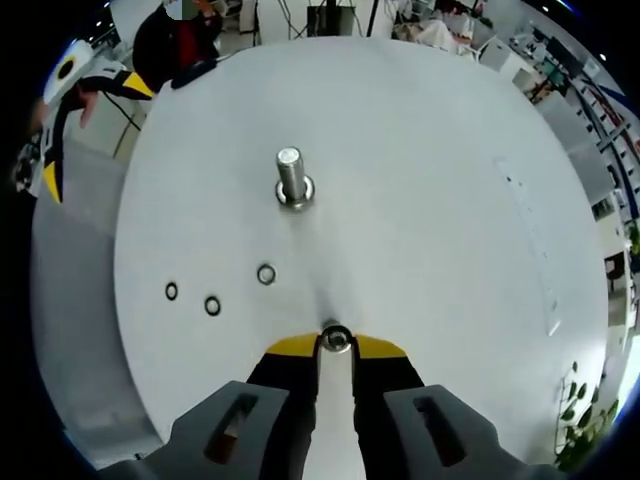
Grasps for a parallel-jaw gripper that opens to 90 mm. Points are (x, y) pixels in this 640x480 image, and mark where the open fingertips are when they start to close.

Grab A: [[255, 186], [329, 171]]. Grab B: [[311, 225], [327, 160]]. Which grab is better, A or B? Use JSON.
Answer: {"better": "A", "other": "slips"}

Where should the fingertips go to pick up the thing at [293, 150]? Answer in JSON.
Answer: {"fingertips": [[268, 184], [317, 173]]}

